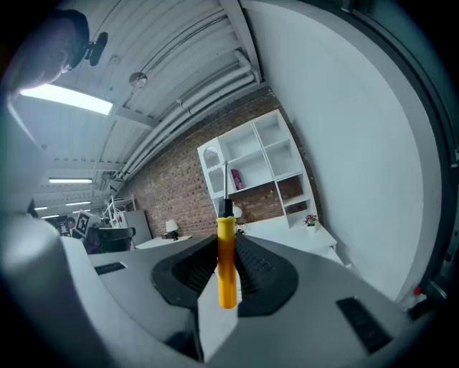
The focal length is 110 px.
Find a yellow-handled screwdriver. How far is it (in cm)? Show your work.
Pixel: (225, 233)
Edge pixels: (217, 234), (235, 234)
Apparent size = 235 - 217 = 18 px
Actual size ≈ 1.7 cm
Depth = focal length × actual size / apparent size = 110 × 1.7 / 18 = 10.4 cm
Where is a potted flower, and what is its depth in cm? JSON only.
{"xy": [311, 221], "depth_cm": 73.3}
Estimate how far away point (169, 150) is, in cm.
198.1
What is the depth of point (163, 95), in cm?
128.3
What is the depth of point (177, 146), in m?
1.897
